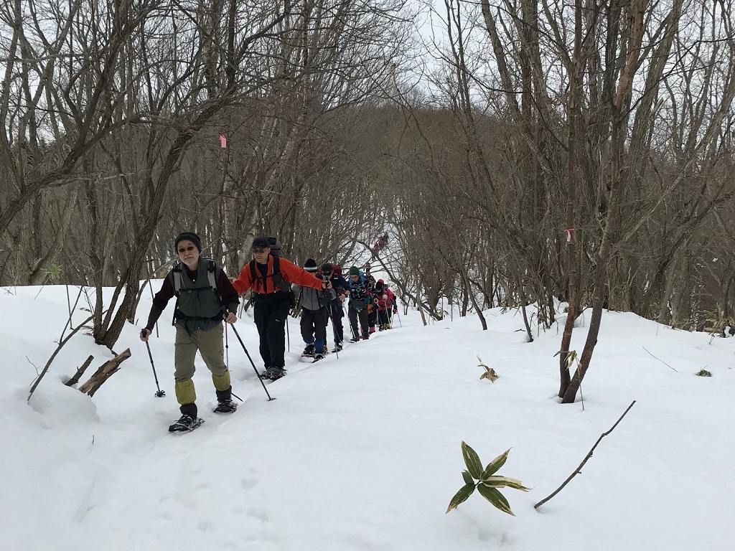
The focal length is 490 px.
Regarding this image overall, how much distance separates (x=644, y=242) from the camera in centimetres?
1006

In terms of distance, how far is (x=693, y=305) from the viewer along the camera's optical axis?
24812 mm

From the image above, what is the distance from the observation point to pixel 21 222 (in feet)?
34.9

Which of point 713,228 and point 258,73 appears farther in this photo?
point 713,228

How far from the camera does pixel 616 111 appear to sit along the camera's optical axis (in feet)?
10.8

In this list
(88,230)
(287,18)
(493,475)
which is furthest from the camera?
(88,230)

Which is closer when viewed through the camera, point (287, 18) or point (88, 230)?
point (287, 18)

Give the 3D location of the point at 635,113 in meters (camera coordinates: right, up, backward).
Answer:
(3.50, 2.11, -6.38)

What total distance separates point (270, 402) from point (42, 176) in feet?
8.24

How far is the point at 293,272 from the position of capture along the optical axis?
20.2 ft

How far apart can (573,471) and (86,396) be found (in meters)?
3.50

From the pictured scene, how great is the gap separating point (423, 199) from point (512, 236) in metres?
6.88

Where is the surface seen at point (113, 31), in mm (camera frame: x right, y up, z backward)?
(-1778, 1703, -3416)

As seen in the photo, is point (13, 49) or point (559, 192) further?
point (559, 192)

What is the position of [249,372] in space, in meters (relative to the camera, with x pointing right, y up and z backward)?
(-1.55, -1.27, -6.41)

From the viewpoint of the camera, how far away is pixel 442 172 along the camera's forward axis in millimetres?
9055

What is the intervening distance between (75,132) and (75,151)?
175cm

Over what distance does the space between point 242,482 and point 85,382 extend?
2422 millimetres

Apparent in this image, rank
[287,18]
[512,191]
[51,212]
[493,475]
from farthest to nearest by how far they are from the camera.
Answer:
1. [51,212]
2. [512,191]
3. [287,18]
4. [493,475]

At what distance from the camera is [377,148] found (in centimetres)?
1416

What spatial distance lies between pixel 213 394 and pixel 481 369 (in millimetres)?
2853

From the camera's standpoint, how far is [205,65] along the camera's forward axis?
4.26 meters

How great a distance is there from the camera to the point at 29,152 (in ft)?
18.3
